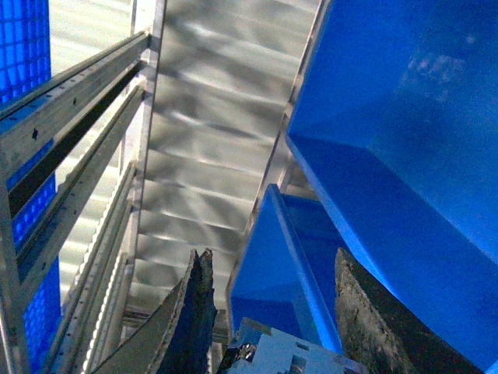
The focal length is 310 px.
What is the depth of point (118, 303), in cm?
111.7
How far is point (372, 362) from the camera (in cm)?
7.2
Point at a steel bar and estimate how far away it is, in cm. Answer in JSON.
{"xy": [42, 247], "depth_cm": 34.9}
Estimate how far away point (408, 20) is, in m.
0.462
